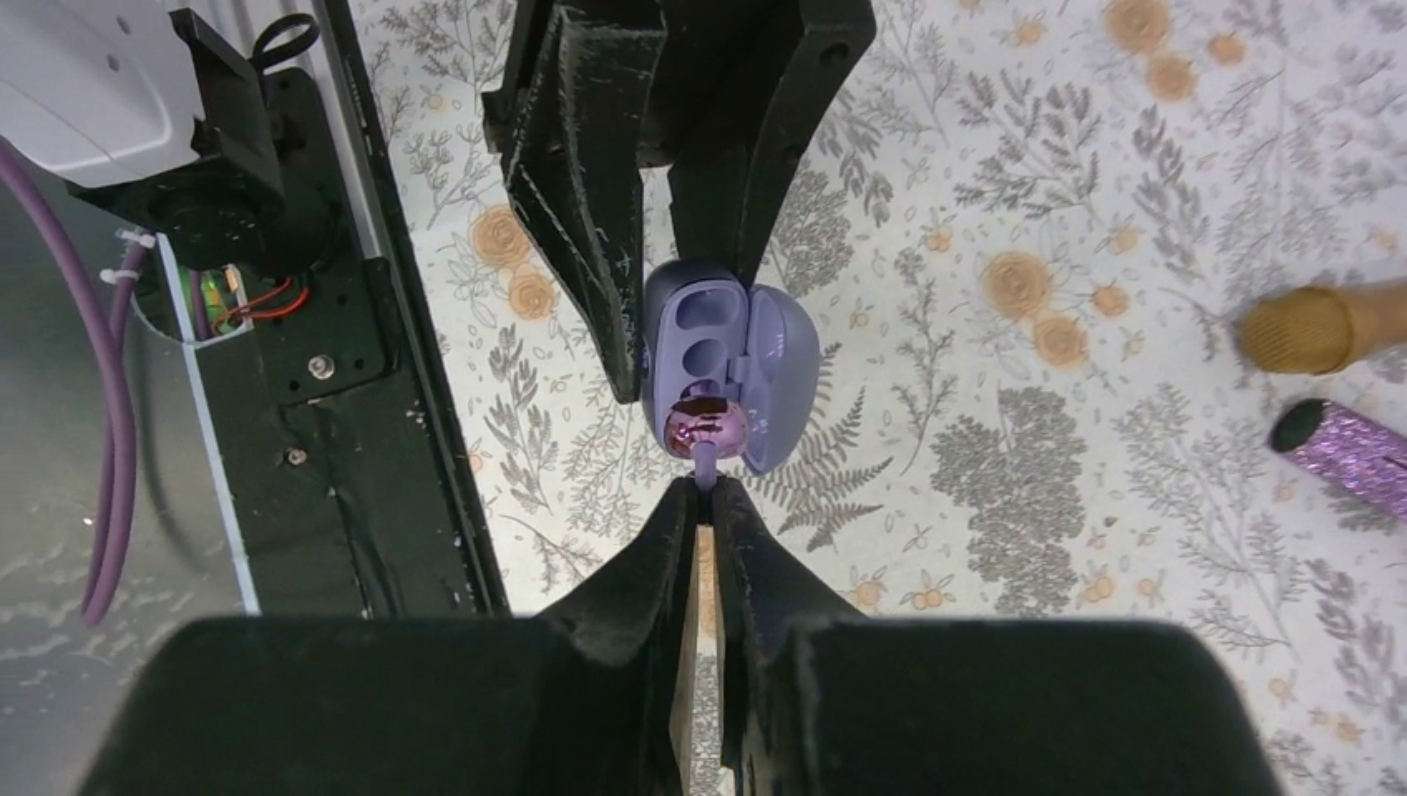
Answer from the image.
Q: What would you say the width of the rounded lilac charging case at (730, 335) is? No need to be exact.
A: ~5 cm
